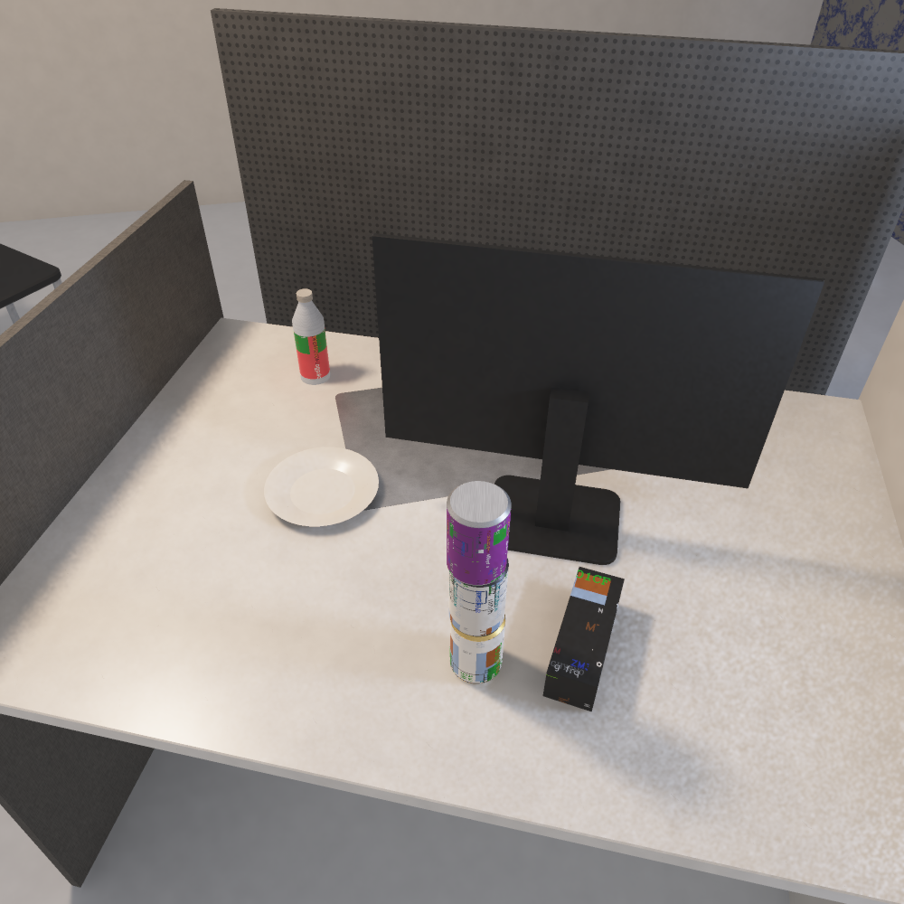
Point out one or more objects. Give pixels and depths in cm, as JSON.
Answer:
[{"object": "bottle", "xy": [310, 340], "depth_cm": 151.0}, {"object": "box", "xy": [583, 639], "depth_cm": 105.2}]

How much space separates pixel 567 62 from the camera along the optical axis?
1495 millimetres

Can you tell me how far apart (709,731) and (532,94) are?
1226 mm

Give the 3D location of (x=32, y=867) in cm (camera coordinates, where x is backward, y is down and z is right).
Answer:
(-157.2, 85.0, -85.8)

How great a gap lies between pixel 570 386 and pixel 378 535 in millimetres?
410

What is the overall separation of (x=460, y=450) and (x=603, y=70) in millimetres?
790

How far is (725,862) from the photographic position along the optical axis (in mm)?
898

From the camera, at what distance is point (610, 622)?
3.522 ft

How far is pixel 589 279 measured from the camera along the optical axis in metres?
0.994

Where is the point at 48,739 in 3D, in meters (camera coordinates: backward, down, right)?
(-1.369, 0.512, -0.720)

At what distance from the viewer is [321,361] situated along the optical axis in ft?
5.092

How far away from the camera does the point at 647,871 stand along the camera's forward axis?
157.4 centimetres

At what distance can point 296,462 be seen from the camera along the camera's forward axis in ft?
4.546

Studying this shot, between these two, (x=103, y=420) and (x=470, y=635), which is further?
(x=103, y=420)

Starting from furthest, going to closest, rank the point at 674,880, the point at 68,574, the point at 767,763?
1. the point at 674,880
2. the point at 68,574
3. the point at 767,763

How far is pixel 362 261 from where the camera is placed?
1.885 meters

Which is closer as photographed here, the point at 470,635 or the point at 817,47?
the point at 470,635

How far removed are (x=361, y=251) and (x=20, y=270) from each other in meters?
1.326
